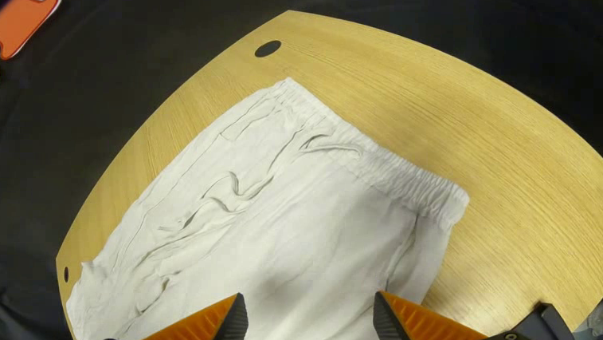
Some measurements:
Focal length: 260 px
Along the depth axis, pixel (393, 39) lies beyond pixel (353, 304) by 6 inches.
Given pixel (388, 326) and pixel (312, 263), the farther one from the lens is pixel (312, 263).
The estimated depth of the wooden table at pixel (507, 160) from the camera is 7 inches.
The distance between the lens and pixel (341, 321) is 6 inches.
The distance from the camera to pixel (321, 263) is 8 inches.
